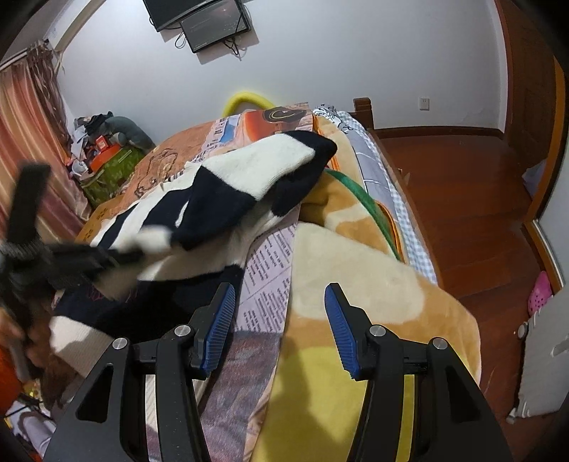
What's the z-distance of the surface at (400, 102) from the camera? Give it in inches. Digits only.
44.8
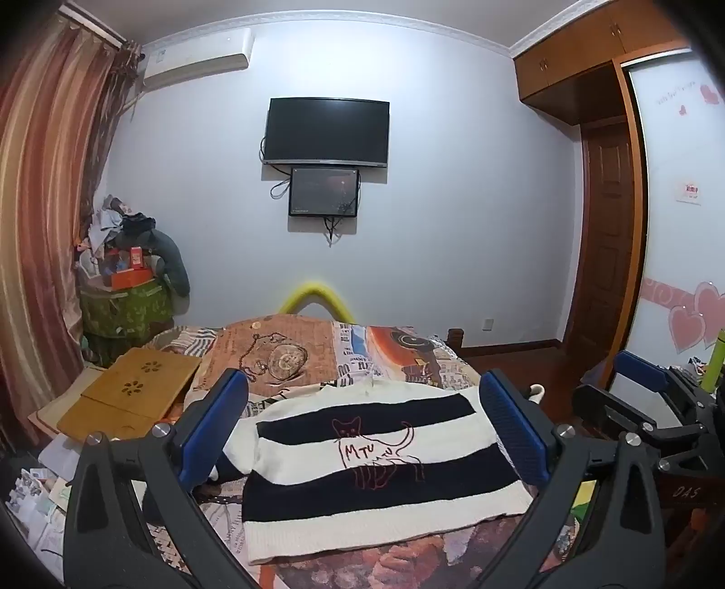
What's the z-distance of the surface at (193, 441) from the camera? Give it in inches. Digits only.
2.6
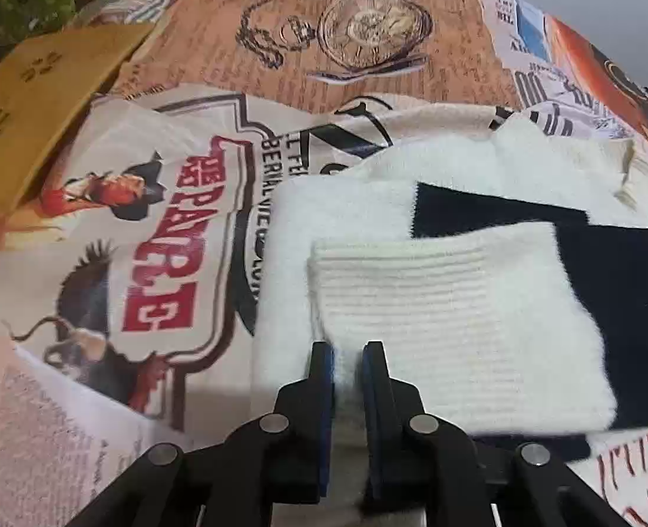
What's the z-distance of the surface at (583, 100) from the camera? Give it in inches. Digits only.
10.5
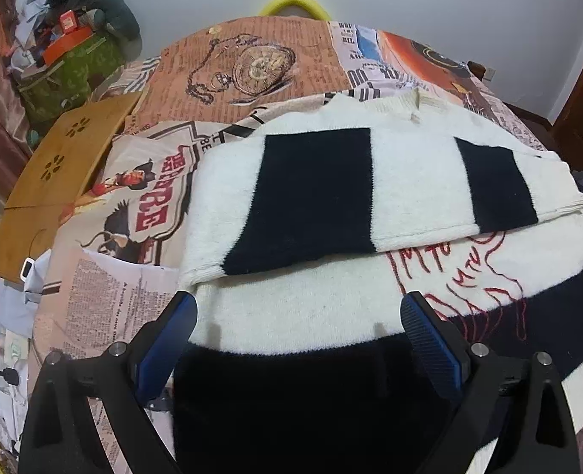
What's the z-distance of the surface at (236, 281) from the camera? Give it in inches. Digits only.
6.9
